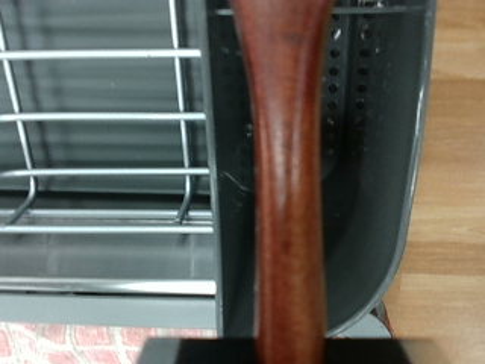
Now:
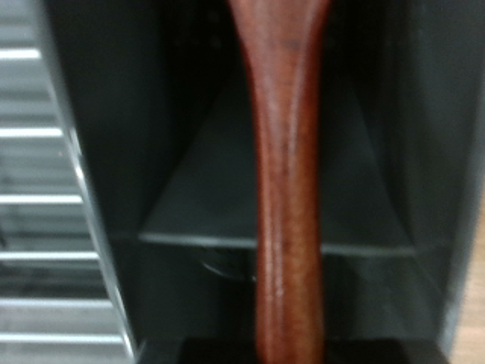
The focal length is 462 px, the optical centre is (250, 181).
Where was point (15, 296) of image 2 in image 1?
[63, 209]
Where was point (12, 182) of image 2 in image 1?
[68, 111]
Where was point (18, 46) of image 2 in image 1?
out of view
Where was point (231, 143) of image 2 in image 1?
out of view
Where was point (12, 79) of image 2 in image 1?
[80, 14]
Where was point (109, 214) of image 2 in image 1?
on the gripper
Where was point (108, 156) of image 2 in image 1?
on the gripper
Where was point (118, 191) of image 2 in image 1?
on the gripper
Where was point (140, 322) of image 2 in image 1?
[213, 73]
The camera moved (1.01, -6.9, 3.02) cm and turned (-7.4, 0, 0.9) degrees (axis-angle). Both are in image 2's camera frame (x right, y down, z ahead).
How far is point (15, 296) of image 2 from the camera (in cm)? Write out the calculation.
Same point in image 1: (63, 209)
Lens distortion: small
Without the rotation = (63, 209) rotated by (7.4, 0, -0.9) degrees = (63, 152)
Shift in y = 152 − 296 = -144 px
Pixels from centre = 152 − 181 = -29 px
Depth = (focal length × move down − pixels from centre × move ahead) / shift = (462 × (-6.9) − (-29) × 3.02) / (-144) = (-3187.8 − (-87.58)) / (-144) = -3100.22 / (-144) = 21.5 cm
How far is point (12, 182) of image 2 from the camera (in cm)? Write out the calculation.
Same point in image 1: (68, 111)
Lens distortion: small
Without the rotation = (68, 111) rotated by (7.4, 0, -0.9) degrees = (61, 51)
Shift in y = 51 − 182 = -131 px
Pixels from centre = 51 − 181 = -130 px
Depth = (focal length × move down − pixels from centre × move ahead) / shift = (462 × (-6.9) − (-130) × 3.02) / (-131) = (-3187.8 − (-392.6)) / (-131) = -2795.2 / (-131) = 21.3 cm
